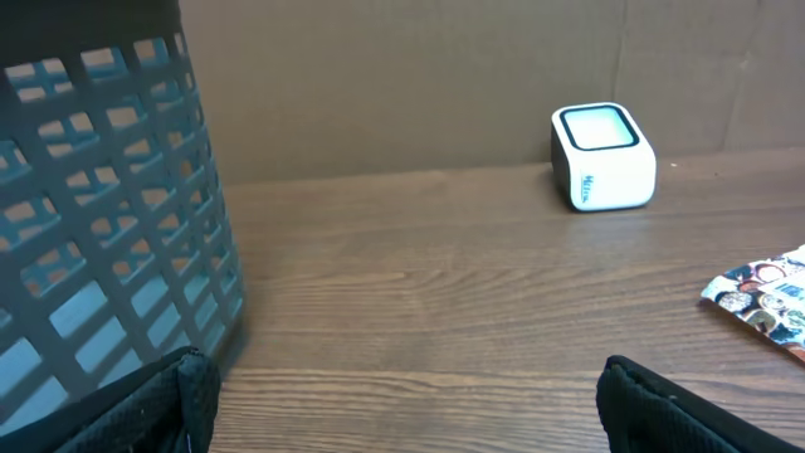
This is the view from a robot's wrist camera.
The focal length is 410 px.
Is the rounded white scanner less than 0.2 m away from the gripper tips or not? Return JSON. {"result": false}
